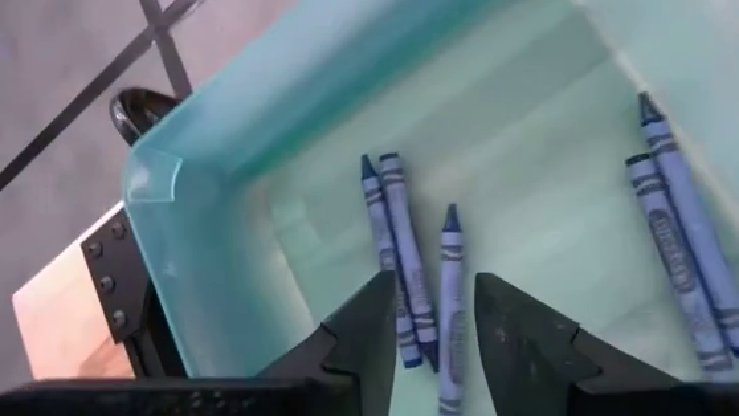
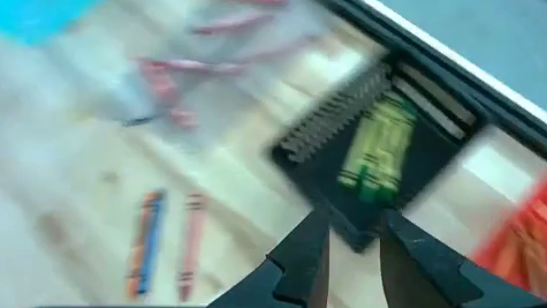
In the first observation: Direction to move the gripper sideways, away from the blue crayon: left.
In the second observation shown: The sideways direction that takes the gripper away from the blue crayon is right.
